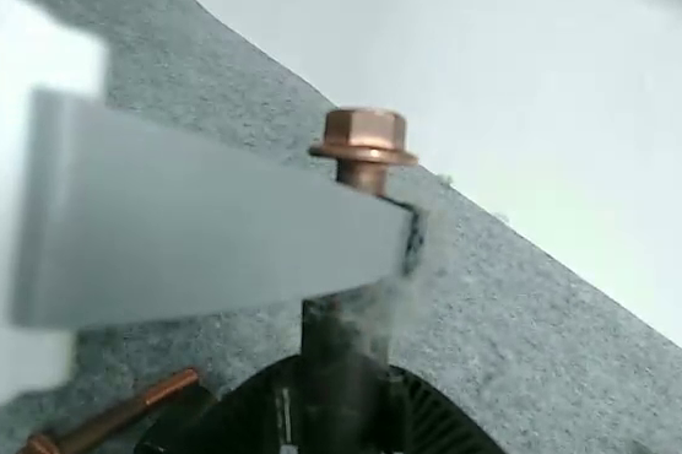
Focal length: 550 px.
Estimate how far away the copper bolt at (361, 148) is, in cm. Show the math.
Physical size ≈ 1.6 cm
Edge pixels: (337, 173), (397, 113)
Apparent size = √((397 - 337)² + (173 - 113)²) = 85 px
Distance from the camera = focal length · physical size / apparent size = 550 · 1.6 / 85 = 10.4 cm
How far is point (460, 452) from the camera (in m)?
0.10
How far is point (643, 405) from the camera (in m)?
0.35
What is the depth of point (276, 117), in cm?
47.7
